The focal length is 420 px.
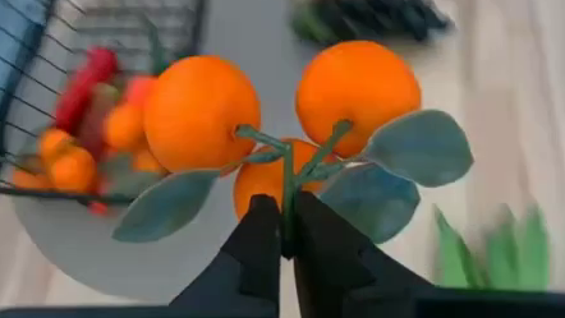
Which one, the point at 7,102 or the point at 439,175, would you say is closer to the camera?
the point at 439,175

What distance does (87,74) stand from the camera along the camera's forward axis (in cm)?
41.3

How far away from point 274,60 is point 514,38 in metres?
0.24

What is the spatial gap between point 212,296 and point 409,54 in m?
0.42

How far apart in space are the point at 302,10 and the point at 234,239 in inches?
14.94

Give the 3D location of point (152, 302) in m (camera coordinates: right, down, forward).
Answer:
(-0.117, 0.128, 0.364)

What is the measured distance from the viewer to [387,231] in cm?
13.0

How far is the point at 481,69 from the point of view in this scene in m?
0.43

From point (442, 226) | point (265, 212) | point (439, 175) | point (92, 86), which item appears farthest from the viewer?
point (92, 86)

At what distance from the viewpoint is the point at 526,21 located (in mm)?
443

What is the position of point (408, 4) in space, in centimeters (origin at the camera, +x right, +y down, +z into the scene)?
(12.1, -15.0, 41.0)

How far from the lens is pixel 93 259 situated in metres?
0.38

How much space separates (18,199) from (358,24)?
39.3 centimetres

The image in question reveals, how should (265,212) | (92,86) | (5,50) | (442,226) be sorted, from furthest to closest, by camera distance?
(5,50) > (92,86) > (442,226) > (265,212)

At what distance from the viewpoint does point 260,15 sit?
0.46m

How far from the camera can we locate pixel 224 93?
14.0 centimetres

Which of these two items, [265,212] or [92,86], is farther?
[92,86]

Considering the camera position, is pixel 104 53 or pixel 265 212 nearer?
pixel 265 212

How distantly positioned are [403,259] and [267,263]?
32.7 cm

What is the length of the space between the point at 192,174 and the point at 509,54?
1.368 feet

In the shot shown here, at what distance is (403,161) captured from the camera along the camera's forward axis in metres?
0.12

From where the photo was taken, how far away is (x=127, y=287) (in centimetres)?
37.0

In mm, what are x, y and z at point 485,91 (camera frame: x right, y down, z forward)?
(195, -66, 420)
